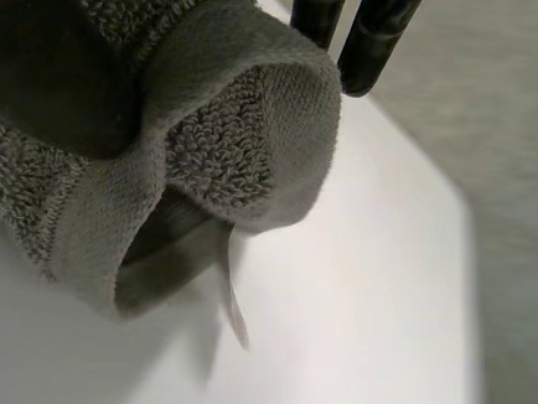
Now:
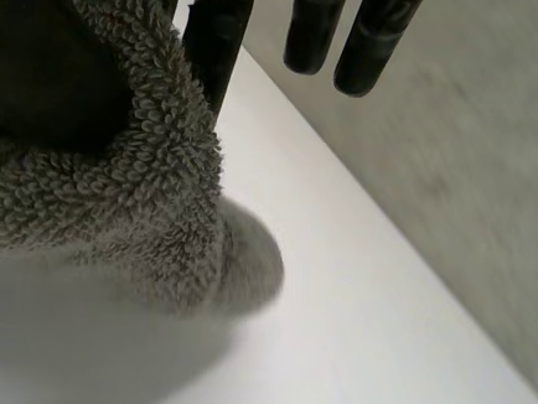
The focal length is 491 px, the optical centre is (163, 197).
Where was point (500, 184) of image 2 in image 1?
out of view
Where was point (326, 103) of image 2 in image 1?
out of view
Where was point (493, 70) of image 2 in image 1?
out of view
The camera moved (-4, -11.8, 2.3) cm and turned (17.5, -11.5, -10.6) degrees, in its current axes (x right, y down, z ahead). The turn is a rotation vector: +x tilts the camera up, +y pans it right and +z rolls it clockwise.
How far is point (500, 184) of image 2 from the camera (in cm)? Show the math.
In image 1: out of view, so can't triangulate
Depth ≈ 57.1 cm
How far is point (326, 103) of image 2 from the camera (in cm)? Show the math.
In image 1: out of view, so can't triangulate
Depth ≈ 71.2 cm
